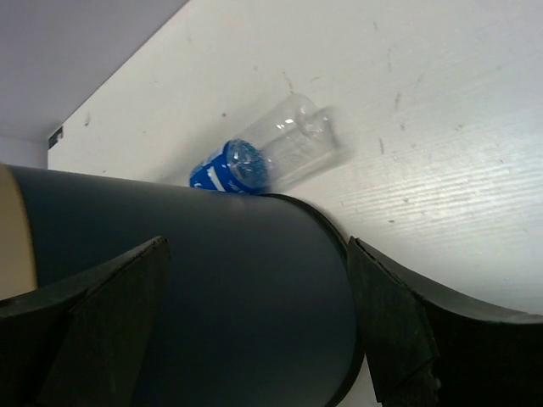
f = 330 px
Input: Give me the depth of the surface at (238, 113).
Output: 43.0 cm
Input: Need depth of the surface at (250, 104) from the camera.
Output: 41.7 cm
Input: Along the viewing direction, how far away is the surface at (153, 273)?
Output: 12.6 cm
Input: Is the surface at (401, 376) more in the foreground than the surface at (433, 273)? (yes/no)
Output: yes
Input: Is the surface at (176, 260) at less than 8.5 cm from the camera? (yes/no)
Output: no
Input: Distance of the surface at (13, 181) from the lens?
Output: 14.4 cm
